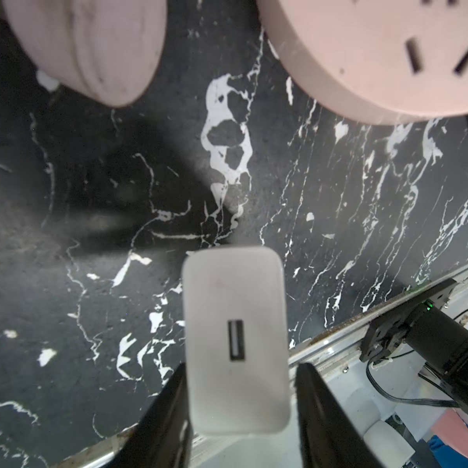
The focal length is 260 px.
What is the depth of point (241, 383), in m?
0.080
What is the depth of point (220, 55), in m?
0.098
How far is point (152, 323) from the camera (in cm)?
14.2
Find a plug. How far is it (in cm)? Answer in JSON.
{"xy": [235, 325], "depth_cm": 8.1}
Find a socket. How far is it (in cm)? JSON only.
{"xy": [405, 61], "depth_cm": 6.2}
